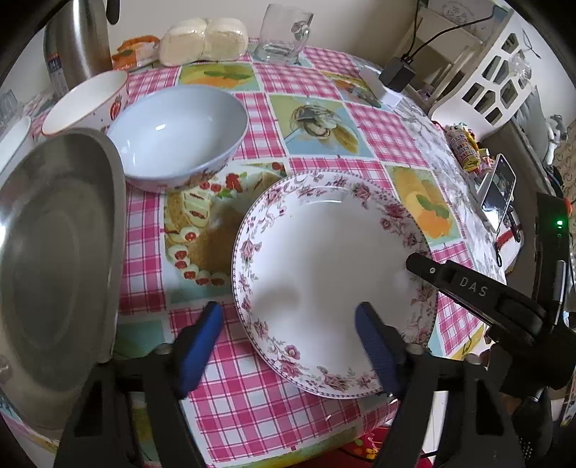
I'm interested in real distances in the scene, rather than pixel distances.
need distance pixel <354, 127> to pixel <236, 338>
Around 28.4 centimeters.
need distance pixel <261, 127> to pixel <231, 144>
Around 8.8 centimeters.
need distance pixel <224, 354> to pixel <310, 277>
Around 8.6 centimeters.
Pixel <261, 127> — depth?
Around 21.6 centimeters.
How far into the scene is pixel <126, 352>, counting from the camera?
Around 11.5 centimeters.
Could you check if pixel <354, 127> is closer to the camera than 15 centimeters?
No.
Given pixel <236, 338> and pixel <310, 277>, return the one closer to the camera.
Pixel <236, 338>.
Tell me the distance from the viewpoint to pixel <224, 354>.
Around 13.6 centimeters.
